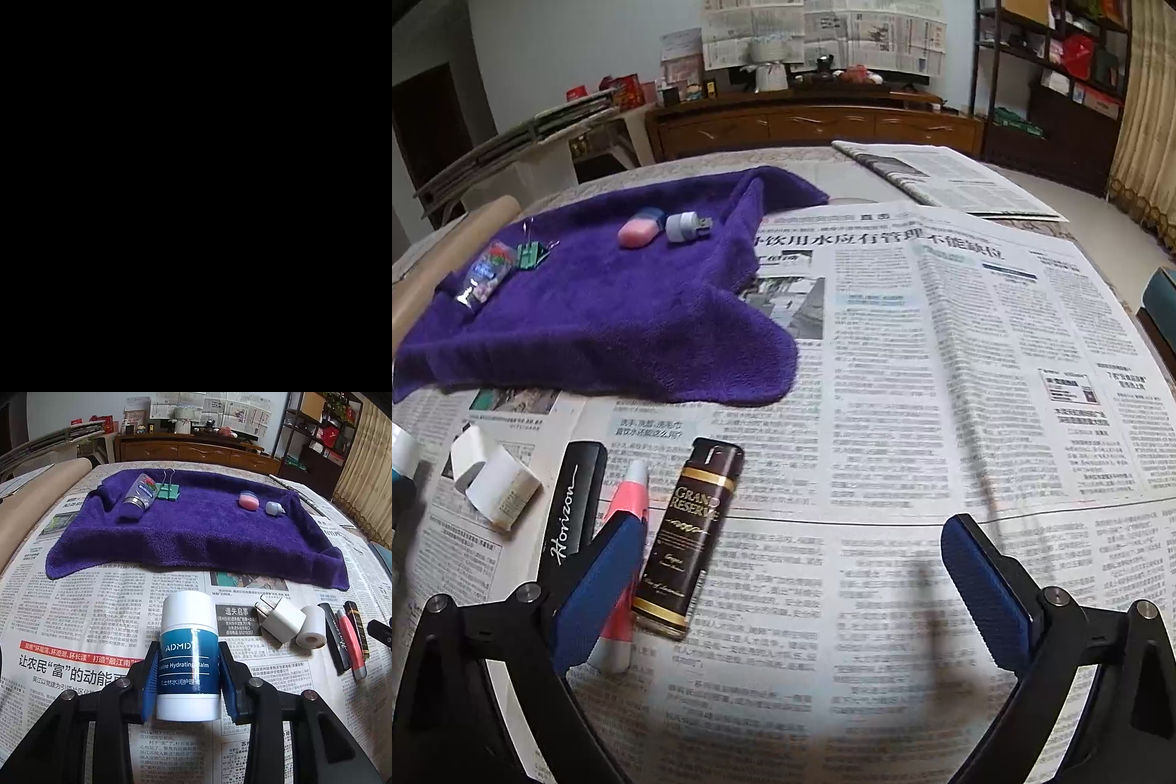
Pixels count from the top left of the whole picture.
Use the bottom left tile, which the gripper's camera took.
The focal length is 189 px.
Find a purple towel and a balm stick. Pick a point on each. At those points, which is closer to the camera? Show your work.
Purple towel: pixel (198, 533), depth ≈ 16.4 cm
Balm stick: pixel (188, 656), depth ≈ 9.0 cm
Depths: 9.0 < 16.4
Closer: balm stick
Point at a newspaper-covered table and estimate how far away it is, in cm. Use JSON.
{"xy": [69, 607], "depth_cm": 14.9}
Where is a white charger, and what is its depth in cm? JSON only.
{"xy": [282, 622], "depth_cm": 13.5}
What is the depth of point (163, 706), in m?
0.082
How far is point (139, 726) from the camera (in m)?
0.104
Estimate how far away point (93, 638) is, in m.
0.136
